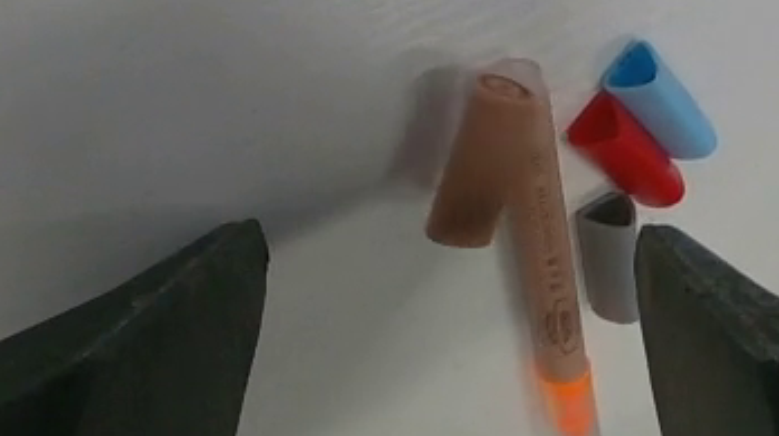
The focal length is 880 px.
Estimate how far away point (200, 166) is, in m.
0.140
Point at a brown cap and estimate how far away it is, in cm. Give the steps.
Location: (500, 119)
Edge pixels: (456, 246), (513, 79)
Size in pixels = sqrt((513 - 456)^2 + (246 - 79)^2) = 176 px
Physical size: about 3.4 cm
Distance = focal length * physical size / size in pixels = 880 * 3.4 / 176 = 17.0 cm
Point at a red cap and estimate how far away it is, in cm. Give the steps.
Location: (603, 133)
Edge pixels: (609, 175), (650, 134)
Size in pixels = sqrt((650 - 609)^2 + (175 - 134)^2) = 58 px
Physical size: about 1.2 cm
Distance = focal length * physical size / size in pixels = 880 * 1.2 / 58 = 18.2 cm
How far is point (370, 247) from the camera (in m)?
0.165
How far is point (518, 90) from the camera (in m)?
0.157
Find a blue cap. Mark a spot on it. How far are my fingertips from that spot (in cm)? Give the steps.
Where the fingertips would meet: pixel (448, 240), depth: about 14.9 cm
Blue cap: pixel (639, 77), depth: about 17.6 cm
Forward = object depth - fingertip depth = 17.6 - 14.9 = 2.7 cm
Right of the fingertips: about 3.7 cm
Down from the fingertips: about -3.0 cm
Total distance = sqrt(forward^2 + right^2 + down^2) = sqrt(2.7^2 + 3.7^2 + (-3.0)^2) = 5.5 cm
